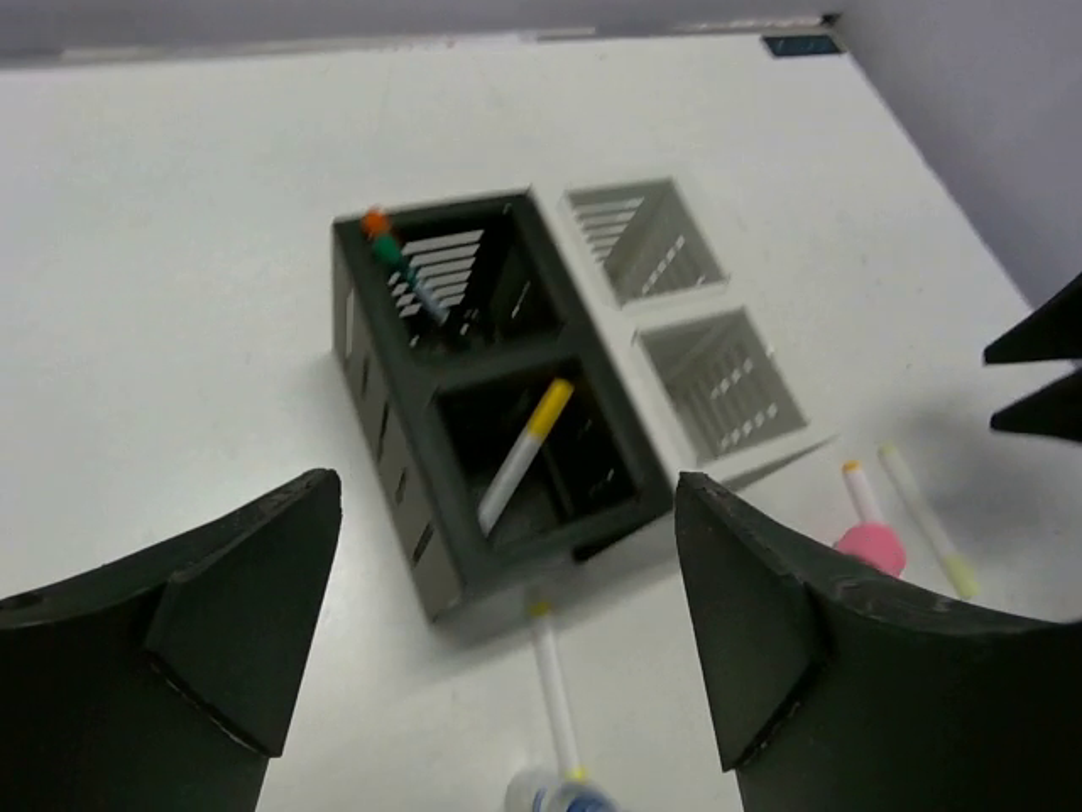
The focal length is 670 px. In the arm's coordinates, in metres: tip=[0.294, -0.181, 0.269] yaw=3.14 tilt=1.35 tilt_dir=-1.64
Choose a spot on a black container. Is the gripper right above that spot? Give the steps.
Black container: pixel (445, 396)
Where the gripper would land: (390, 638)
Error right in the picture ≈ 0.004 m
Error up in the picture ≈ 0.091 m
Picture right, in the arm's axes = (cos(yaw), sin(yaw)) = (cos(3.14), sin(3.14)) = (-1.000, 0.002)
Picture up, in the arm's axes = (-sin(yaw), cos(yaw)) = (-0.002, -1.000)
Move = error right * picture right + error up * picture up = 0.004 * (-1.000, 0.002) + 0.091 * (-0.002, -1.000) = (-0.004, -0.091) m
Goal = tip + move = (0.294, -0.181) + (-0.004, -0.091) = (0.290, -0.272) m
Distance to move = sqrt((-0.004)^2 + (-0.091)^2) = 0.091 m
Lined up (within 0.02 m)? 0.091 >= 0.02, so no
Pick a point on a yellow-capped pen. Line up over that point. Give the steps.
Yellow-capped pen: pixel (558, 393)
Where the gripper would land: (390, 638)
Error right in the picture ≈ 0.062 m
Error up in the picture ≈ 0.106 m
Picture right, in the arm's axes = (cos(yaw), sin(yaw)) = (cos(3.14), sin(3.14)) = (-1.000, 0.002)
Picture up, in the arm's axes = (-sin(yaw), cos(yaw)) = (-0.002, -1.000)
Move = error right * picture right + error up * picture up = 0.062 * (-1.000, 0.002) + 0.106 * (-0.002, -1.000) = (-0.062, -0.106) m
Goal = tip + move = (0.294, -0.181) + (-0.062, -0.106) = (0.232, -0.287) m
Distance to move = sqrt((-0.062)^2 + (-0.106)^2) = 0.123 m
Already lined up (within 0.02 m)? 0.123 >= 0.02, so no
